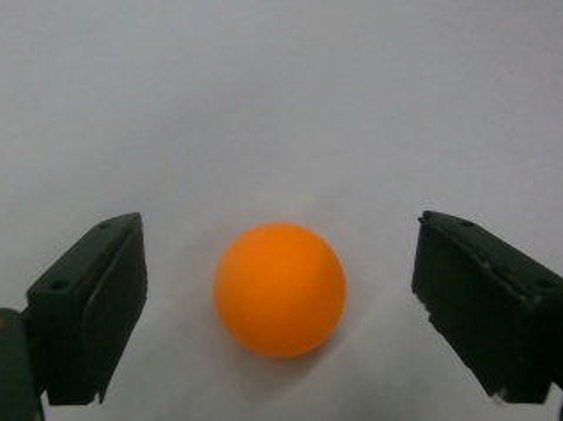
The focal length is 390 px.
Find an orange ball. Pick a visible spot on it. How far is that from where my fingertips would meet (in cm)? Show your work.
Where the fingertips would meet: at (275, 237), depth: about 11.4 cm
Orange ball: at (280, 290), depth: about 10.3 cm
Ahead = object depth - fingertip depth = 10.3 - 11.4 = -1.1 cm
Right of the fingertips: about 0.1 cm
Down from the fingertips: about 1.4 cm
Total distance = sqrt(ahead^2 + right^2 + down^2) = sqrt((-1.1)^2 + 0.1^2 + 1.4^2) = 1.8 cm
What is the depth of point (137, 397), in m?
0.122
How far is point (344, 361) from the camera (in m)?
0.128
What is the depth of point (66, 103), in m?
0.178
